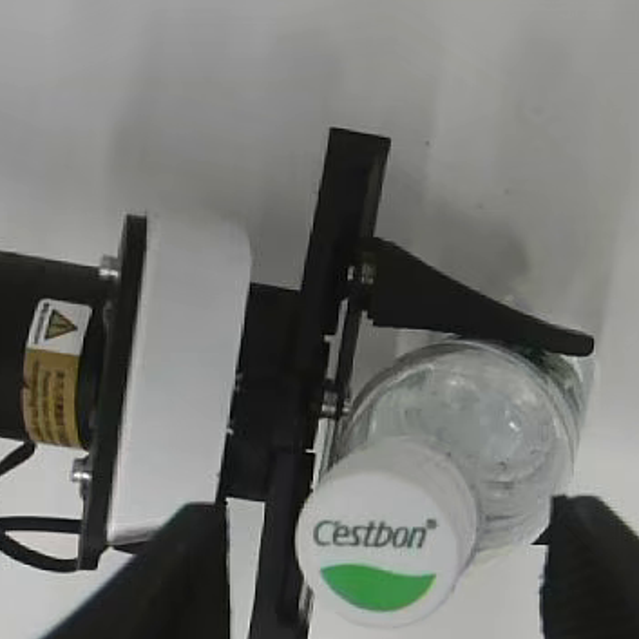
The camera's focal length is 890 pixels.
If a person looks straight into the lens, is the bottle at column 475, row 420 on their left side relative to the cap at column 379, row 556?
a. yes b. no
a
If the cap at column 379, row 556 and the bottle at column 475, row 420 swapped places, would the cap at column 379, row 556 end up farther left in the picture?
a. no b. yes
a
